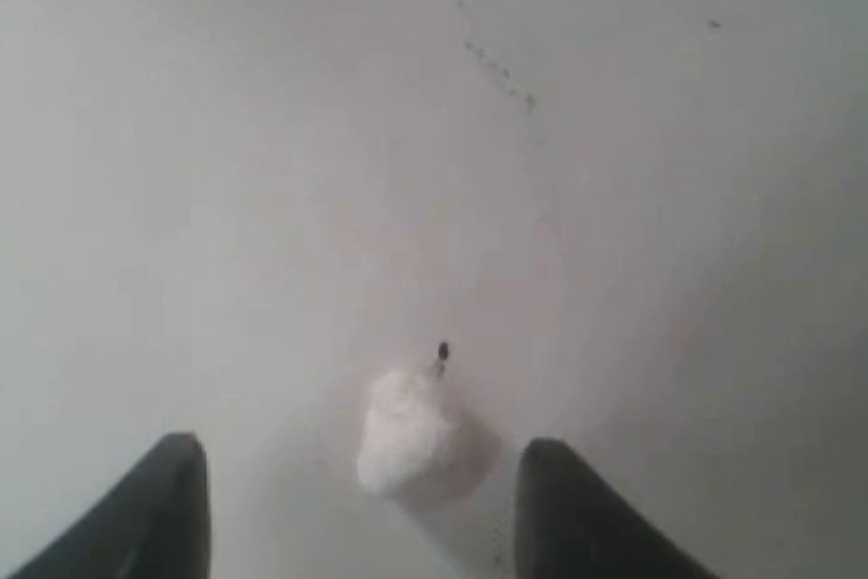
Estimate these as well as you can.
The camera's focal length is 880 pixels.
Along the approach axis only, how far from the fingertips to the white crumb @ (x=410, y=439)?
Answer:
1.8 cm
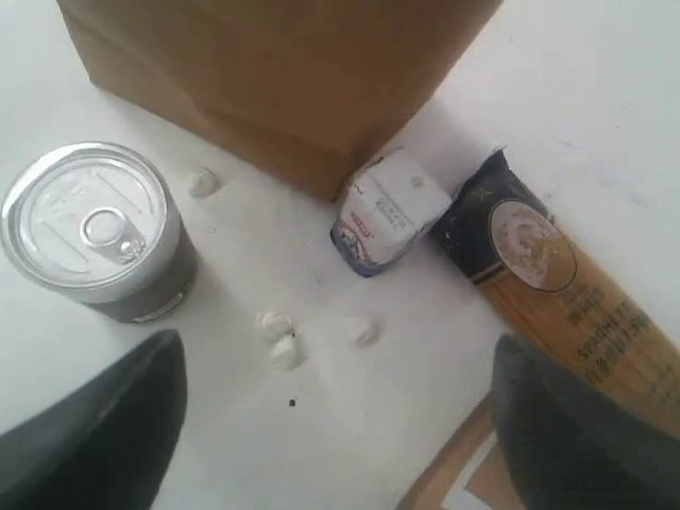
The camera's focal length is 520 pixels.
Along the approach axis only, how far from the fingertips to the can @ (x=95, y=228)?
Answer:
12.8 cm
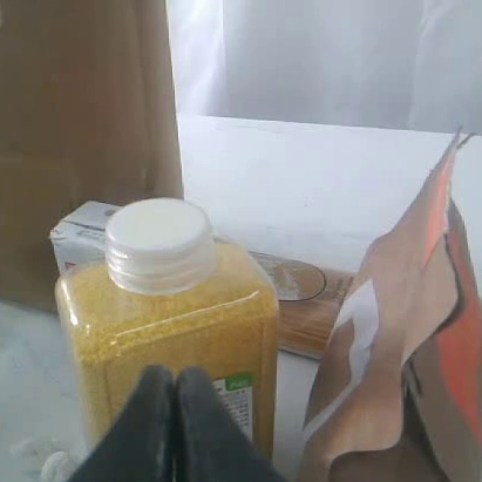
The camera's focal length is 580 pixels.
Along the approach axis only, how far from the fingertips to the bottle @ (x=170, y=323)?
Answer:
8.8 cm
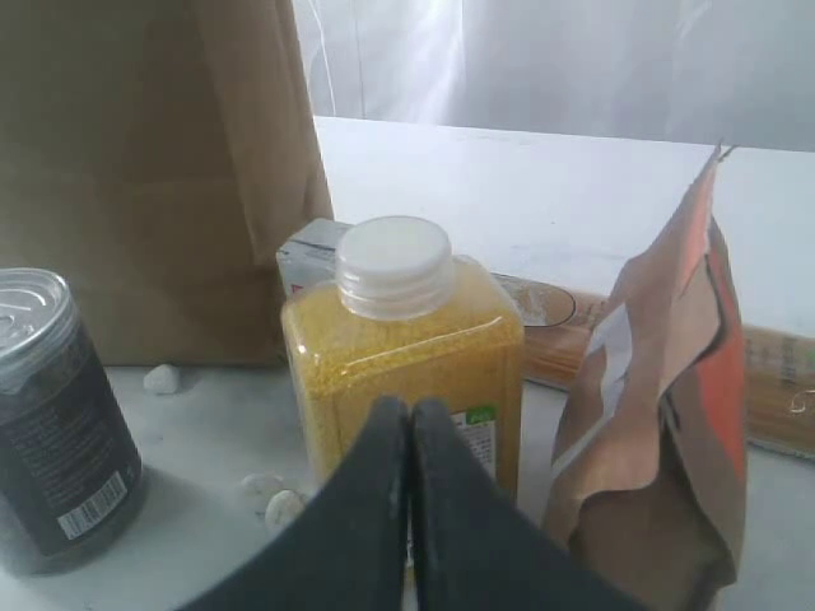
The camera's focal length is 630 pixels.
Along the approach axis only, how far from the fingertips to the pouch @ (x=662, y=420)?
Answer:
5.2 cm
